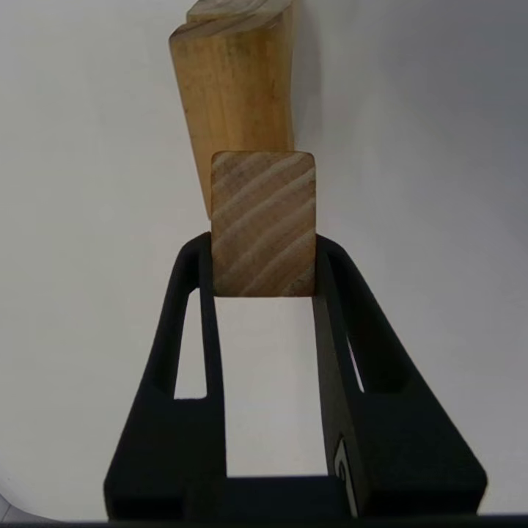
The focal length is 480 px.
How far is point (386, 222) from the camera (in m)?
0.20
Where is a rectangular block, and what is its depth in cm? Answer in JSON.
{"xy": [262, 220], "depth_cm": 11.0}
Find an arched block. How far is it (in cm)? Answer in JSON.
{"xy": [234, 88], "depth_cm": 12.5}
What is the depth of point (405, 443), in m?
0.07
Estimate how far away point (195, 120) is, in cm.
13.3
